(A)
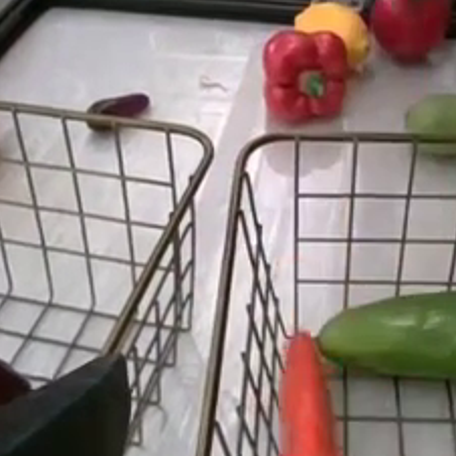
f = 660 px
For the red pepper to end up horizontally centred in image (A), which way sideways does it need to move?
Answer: left
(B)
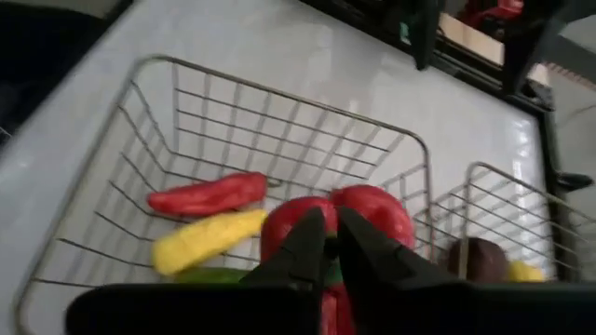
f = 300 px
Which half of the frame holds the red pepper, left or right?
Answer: left
